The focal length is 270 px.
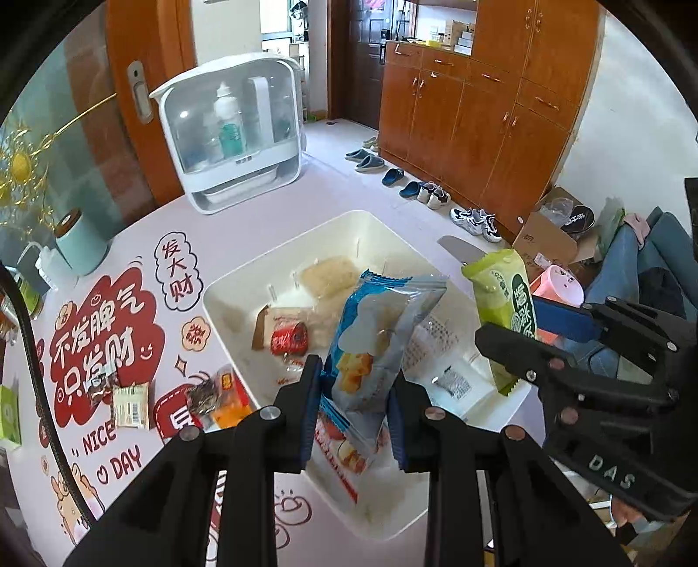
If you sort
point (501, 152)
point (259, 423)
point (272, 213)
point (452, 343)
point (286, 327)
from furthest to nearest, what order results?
point (501, 152), point (272, 213), point (286, 327), point (452, 343), point (259, 423)

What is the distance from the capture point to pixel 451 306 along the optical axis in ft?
0.951

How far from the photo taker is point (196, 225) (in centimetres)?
46.6

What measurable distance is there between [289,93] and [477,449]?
0.541 meters

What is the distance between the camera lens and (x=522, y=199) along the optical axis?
1.270m

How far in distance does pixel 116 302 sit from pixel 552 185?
1.971 metres

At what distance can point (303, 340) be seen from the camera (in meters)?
0.297

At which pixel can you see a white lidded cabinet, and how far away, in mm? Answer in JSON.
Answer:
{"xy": [231, 131], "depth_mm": 399}

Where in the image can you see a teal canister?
(81, 244)

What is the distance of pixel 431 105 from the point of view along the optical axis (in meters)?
1.381

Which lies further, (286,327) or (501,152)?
(501,152)

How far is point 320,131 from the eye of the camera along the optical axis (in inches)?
96.23

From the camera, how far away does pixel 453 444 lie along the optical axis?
0.062 metres

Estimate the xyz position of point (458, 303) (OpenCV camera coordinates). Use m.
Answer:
(0.125, 0.009, 0.283)

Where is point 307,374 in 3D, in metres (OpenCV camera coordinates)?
(-0.016, 0.031, 0.103)

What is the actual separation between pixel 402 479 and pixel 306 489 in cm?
10.3

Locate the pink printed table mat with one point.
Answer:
[109, 340]

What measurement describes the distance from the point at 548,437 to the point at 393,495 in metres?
0.235

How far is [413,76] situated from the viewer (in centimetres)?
132.0

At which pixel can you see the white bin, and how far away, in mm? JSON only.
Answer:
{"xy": [244, 284], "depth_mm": 311}

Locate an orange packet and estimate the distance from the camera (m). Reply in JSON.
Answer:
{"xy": [227, 401], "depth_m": 0.255}

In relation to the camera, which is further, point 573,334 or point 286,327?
point 286,327
